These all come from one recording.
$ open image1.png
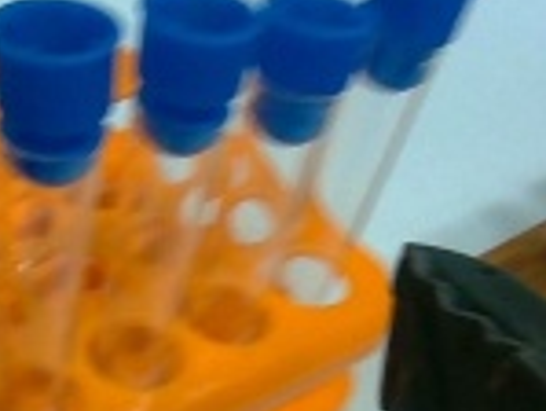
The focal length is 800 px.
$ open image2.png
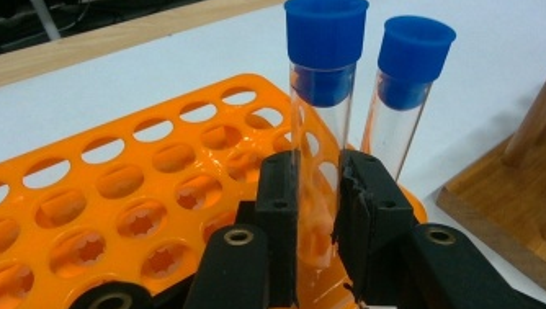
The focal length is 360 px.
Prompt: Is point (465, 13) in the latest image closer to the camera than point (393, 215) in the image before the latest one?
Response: No

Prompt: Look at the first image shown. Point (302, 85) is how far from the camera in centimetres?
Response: ~12.2 cm

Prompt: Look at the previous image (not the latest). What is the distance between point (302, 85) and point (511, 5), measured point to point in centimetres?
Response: ~35.7 cm

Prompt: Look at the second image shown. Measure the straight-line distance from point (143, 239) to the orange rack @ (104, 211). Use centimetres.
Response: ~2.1 cm

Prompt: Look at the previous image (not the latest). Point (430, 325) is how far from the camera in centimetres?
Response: ~9.4 cm

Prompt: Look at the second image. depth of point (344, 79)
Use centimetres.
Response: ~6.4 cm

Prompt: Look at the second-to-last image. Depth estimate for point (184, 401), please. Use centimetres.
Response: ~14.2 cm

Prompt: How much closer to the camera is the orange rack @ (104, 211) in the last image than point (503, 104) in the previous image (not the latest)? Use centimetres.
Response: 23.6 cm

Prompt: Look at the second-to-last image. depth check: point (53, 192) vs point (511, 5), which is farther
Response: Point (511, 5)

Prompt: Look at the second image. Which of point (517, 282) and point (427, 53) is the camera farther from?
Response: Point (517, 282)

